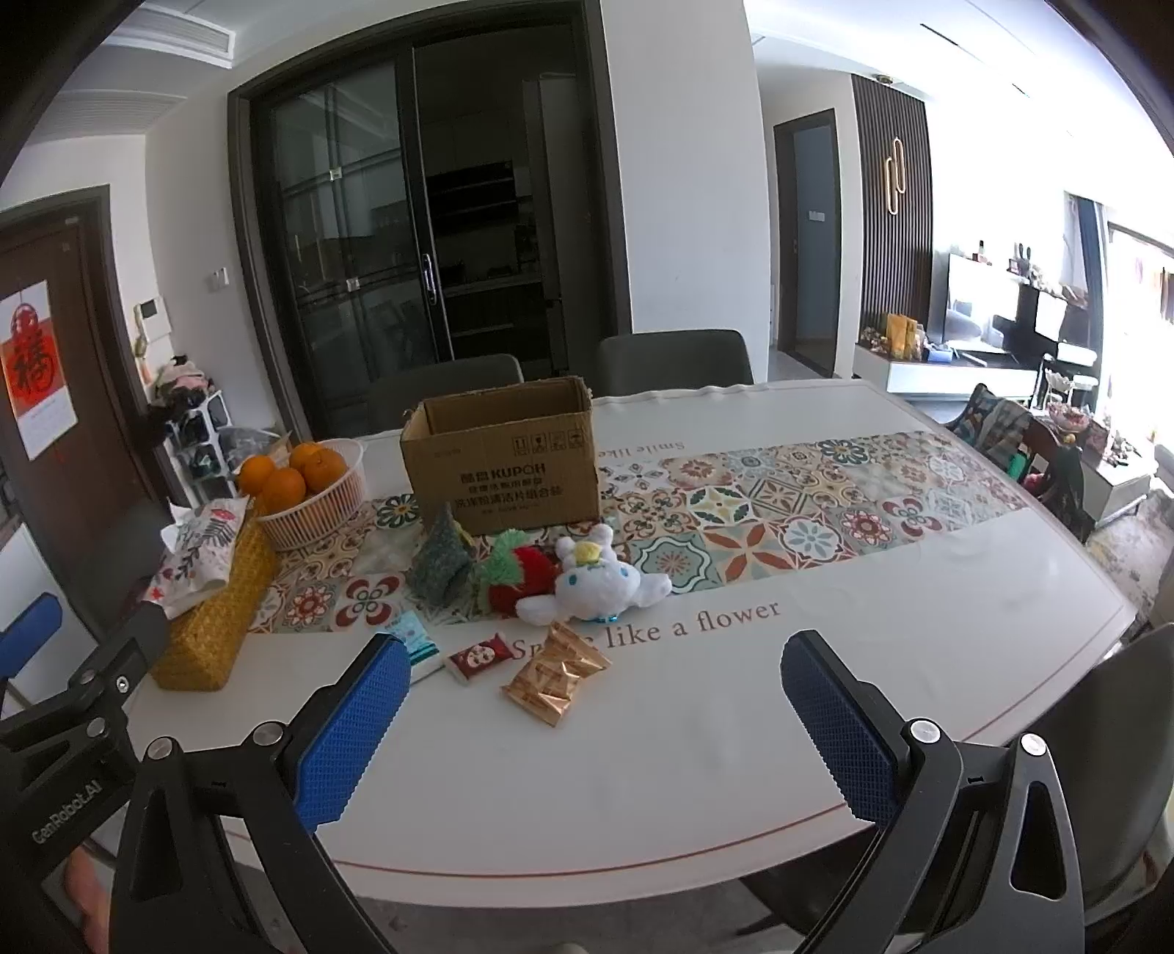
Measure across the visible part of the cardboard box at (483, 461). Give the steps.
Actual size ≈ 23.1 cm
Edge pixels: (406, 471), (595, 447)
Size in the image = √((595 - 406)² + (471 - 447)²) = 191 px
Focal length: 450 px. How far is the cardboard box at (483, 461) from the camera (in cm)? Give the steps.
Depth = focal length · actual size / size in the image = 450 · 23.1 / 191 = 54.4 cm
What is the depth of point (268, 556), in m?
0.54
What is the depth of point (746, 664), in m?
0.39
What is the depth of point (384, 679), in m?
0.10
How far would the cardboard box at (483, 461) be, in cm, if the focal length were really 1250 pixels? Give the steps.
Depth = focal length · actual size / size in the image = 1250 · 23.1 / 191 = 151.2 cm
